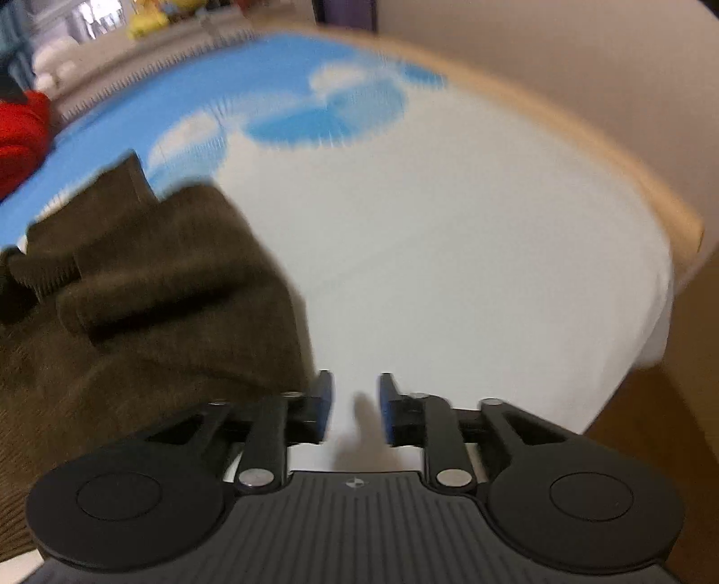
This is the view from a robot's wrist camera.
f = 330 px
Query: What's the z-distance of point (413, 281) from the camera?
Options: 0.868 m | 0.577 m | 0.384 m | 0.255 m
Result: 0.255 m
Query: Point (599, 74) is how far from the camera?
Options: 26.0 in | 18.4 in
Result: 18.4 in
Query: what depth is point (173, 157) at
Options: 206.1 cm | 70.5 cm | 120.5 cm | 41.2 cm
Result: 41.2 cm
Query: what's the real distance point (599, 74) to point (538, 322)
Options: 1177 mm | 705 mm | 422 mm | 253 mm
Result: 705 mm
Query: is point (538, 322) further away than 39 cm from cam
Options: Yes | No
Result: No
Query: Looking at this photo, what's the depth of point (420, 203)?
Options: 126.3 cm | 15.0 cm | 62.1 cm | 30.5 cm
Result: 30.5 cm
